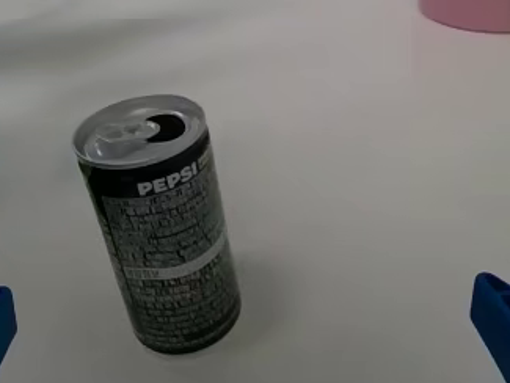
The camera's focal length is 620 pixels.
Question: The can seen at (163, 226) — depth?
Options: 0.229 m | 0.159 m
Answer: 0.229 m

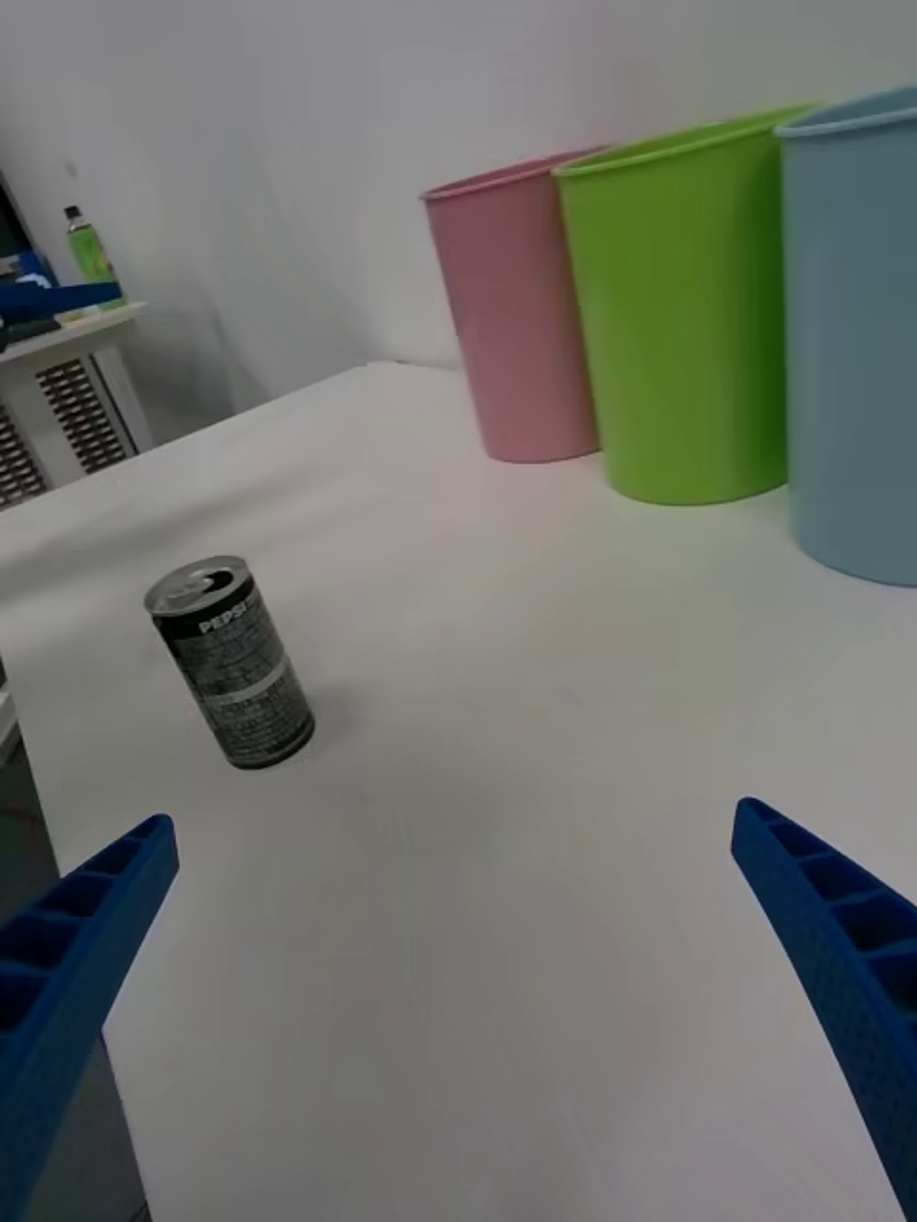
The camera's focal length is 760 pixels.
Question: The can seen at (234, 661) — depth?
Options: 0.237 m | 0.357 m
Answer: 0.357 m

